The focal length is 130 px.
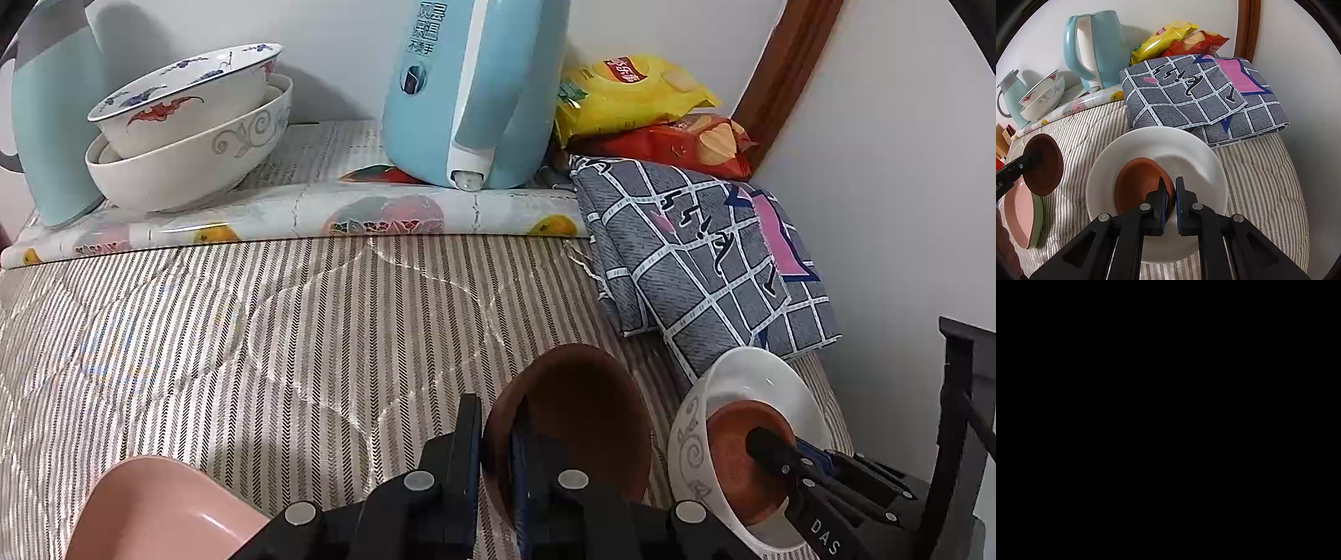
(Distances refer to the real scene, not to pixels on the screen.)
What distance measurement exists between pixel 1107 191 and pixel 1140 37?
413mm

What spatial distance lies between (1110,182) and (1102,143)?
0.106 m

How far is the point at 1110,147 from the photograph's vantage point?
0.400 ft

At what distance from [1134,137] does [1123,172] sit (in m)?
0.036

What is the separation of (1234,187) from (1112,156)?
0.148 m

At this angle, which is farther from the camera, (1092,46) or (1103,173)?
(1092,46)

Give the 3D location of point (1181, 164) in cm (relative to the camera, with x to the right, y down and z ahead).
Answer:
(1.1, 1.9, 13.7)

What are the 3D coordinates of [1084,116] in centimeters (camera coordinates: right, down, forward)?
(-19.0, -6.8, 24.3)

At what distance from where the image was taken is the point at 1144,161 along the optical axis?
122mm

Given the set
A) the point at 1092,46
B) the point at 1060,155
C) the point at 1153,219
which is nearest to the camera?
the point at 1153,219

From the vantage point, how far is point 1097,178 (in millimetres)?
109

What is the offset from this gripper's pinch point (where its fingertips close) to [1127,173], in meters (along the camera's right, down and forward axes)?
(-0.044, -0.011, -0.007)

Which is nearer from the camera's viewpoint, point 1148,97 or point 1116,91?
point 1148,97

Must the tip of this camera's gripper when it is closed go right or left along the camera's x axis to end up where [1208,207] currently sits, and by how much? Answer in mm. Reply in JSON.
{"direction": "right", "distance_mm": 22}

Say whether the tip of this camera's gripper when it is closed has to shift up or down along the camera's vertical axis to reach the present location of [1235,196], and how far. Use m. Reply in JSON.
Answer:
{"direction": "down", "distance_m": 0.025}

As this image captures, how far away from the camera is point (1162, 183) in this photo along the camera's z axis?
10.5cm

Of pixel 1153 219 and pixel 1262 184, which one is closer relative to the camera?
pixel 1153 219

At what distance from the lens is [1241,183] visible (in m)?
0.152

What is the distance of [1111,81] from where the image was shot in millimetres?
251

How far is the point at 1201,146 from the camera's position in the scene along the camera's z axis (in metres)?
0.119

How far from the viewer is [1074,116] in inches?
9.81

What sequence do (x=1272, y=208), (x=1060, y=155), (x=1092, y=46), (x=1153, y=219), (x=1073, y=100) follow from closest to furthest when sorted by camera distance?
(x=1153, y=219)
(x=1060, y=155)
(x=1272, y=208)
(x=1092, y=46)
(x=1073, y=100)

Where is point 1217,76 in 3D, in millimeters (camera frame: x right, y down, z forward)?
(77, -118, 192)

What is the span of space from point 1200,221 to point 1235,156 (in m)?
0.135

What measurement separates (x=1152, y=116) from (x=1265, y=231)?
20.5cm

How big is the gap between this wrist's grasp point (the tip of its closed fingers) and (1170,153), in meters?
0.031

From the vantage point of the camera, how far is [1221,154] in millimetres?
177
